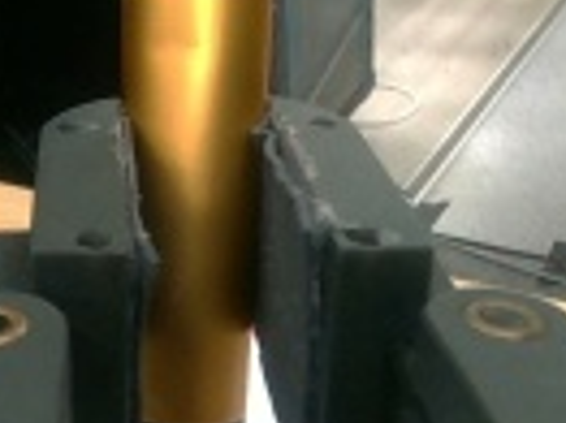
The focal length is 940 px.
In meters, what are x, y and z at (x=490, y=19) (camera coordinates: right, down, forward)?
(0.592, -0.567, 2.910)

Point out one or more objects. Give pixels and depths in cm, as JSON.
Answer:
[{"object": "makeup brush", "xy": [200, 157], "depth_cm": 9.9}]

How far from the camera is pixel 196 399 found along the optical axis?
106 millimetres

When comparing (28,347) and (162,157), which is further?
(162,157)

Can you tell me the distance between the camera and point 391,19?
9.725 ft

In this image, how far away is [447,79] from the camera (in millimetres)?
2531

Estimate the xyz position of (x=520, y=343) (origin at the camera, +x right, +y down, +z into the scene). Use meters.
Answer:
(0.018, 0.010, 0.076)

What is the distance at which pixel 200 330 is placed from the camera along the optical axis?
104 millimetres

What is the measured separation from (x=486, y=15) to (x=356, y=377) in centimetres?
297.5

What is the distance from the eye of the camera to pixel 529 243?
6.069 feet

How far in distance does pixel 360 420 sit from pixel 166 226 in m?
0.031

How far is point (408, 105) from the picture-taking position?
2401 mm

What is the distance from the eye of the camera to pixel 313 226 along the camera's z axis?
85mm

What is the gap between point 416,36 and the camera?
280.7 cm

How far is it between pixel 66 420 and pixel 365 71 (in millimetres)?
2236
